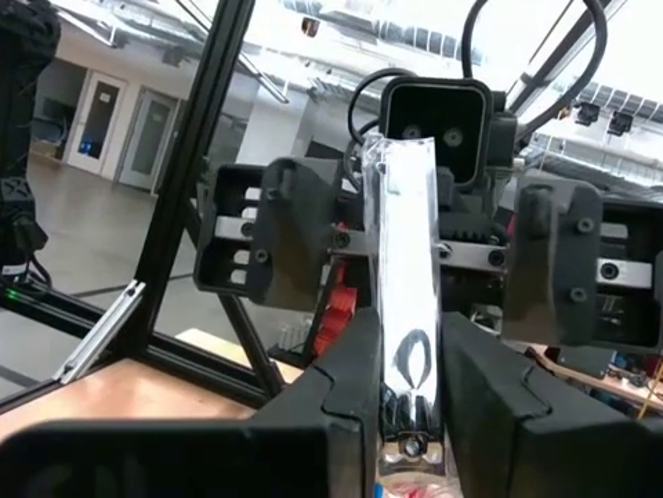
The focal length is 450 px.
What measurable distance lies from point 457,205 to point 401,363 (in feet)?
0.369

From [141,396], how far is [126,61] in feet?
17.175

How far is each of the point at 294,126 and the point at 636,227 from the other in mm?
4989

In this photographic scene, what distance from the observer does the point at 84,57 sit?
16.019ft

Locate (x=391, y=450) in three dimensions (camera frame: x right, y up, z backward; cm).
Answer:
(1.3, -4.2, -9.0)

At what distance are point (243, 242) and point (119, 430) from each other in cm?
16.6

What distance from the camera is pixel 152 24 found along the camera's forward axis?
478.0 cm

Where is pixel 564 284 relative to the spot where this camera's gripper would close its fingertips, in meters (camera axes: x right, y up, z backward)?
(0.061, 0.007, -0.037)

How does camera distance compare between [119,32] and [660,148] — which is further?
[119,32]

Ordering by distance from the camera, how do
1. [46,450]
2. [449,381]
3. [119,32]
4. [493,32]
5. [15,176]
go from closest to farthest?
[46,450], [449,381], [15,176], [493,32], [119,32]

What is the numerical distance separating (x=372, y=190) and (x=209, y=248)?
110 millimetres

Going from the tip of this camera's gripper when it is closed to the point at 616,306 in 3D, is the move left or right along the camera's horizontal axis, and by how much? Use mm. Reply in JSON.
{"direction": "right", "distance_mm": 93}

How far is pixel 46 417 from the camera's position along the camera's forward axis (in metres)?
0.463

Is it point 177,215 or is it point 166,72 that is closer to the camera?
point 177,215

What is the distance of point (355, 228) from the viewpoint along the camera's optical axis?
18.5cm

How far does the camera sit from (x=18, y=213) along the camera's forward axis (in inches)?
25.73

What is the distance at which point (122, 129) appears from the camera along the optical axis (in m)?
4.973

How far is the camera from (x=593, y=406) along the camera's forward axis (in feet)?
0.190

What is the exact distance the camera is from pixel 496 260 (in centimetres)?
16.9

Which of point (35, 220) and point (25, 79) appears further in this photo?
point (35, 220)

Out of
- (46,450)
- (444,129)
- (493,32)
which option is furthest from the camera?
(493,32)

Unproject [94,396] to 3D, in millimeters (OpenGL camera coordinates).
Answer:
(-269, -168, -521)

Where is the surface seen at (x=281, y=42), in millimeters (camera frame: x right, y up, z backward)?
(-470, 1964, -4264)

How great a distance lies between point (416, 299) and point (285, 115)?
16.657 ft

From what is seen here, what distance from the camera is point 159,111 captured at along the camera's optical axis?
4.958 metres

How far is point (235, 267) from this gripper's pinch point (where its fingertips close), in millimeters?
115

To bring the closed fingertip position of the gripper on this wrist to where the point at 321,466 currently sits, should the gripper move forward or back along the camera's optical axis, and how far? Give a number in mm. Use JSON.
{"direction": "back", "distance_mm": 73}
